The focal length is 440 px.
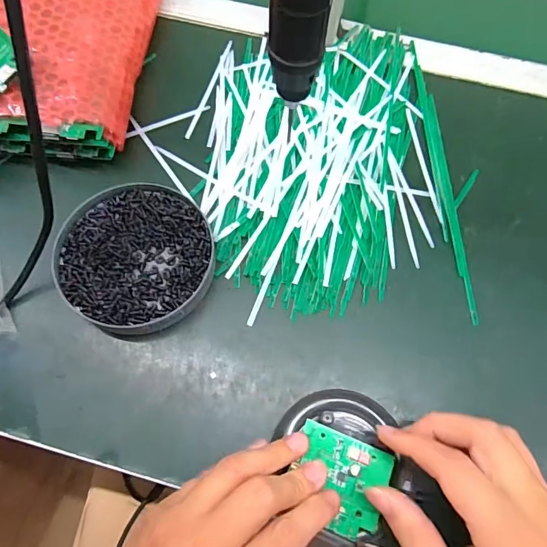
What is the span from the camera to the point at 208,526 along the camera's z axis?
0.219 meters

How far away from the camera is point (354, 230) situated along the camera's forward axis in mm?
341

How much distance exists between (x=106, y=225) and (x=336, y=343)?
0.625 ft

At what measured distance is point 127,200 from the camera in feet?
1.090

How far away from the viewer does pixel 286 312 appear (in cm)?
32.1

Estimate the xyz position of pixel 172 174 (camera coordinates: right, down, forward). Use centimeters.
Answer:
(-8.4, -8.3, 36.4)

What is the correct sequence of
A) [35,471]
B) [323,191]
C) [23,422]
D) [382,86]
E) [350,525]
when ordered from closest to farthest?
[350,525]
[23,422]
[323,191]
[382,86]
[35,471]

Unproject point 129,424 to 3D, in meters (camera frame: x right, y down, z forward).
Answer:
(-0.098, 0.103, 0.297)

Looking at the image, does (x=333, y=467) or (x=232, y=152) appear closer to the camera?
(x=333, y=467)

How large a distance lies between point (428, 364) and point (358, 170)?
16.1 centimetres

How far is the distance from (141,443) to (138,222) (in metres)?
0.156

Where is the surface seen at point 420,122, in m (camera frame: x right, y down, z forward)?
(0.131, -0.135, 0.389)

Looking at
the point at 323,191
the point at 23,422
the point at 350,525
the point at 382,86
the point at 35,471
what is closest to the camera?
the point at 350,525

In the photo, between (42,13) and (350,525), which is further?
(42,13)

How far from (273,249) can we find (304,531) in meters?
0.188

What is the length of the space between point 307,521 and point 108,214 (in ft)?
0.804

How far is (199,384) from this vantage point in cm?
30.3

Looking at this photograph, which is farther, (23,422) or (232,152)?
(232,152)

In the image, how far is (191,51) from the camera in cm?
43.1

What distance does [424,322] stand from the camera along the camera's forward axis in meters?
0.325

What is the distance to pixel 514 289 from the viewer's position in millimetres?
340

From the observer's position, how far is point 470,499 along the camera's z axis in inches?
8.54

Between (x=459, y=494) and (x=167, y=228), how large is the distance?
0.251 meters
